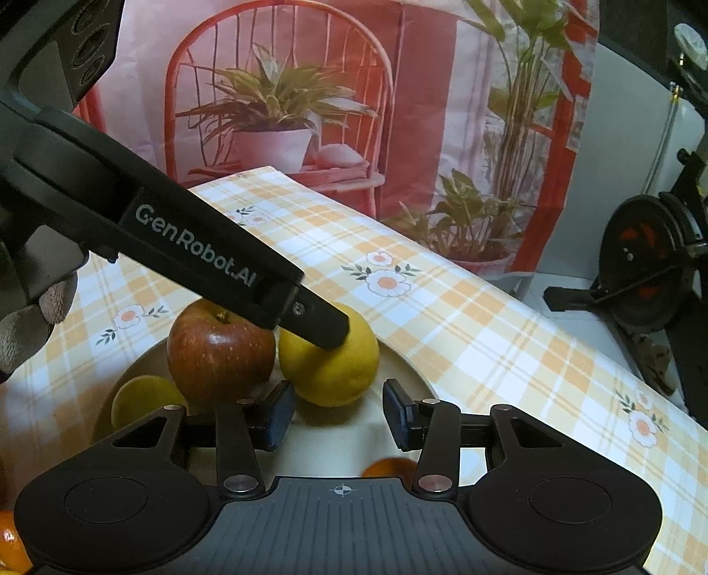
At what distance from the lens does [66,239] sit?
82mm

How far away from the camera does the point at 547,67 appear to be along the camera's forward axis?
45.1 centimetres

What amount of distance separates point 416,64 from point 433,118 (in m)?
0.117

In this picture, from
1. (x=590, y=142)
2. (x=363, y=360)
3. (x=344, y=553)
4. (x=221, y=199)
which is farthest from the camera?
(x=590, y=142)

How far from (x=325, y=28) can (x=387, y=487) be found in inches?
23.91

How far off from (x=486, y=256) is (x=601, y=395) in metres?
0.628

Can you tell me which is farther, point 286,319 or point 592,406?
point 592,406

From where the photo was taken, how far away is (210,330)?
158mm

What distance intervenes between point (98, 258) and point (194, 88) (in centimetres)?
34.4

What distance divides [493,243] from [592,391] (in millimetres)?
618

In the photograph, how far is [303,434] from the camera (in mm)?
177

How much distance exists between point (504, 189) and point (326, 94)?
1.458 ft

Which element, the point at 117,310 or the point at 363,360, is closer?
the point at 363,360

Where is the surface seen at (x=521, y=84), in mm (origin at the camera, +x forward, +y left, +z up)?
(485, -376, 464)

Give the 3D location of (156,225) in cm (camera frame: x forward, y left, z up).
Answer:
(6.0, 3.8, 1.7)

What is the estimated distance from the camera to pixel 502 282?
33.62 inches

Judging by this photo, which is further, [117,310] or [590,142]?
[590,142]

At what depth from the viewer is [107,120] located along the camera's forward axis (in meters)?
0.422

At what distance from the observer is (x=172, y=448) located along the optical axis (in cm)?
6.6

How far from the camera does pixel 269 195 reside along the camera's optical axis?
43.3 cm

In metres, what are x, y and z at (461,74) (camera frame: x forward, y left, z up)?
(0.477, -0.232, 0.445)

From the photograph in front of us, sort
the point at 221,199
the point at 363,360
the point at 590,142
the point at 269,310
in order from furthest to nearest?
the point at 590,142 → the point at 221,199 → the point at 363,360 → the point at 269,310

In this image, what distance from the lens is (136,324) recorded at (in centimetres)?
24.2
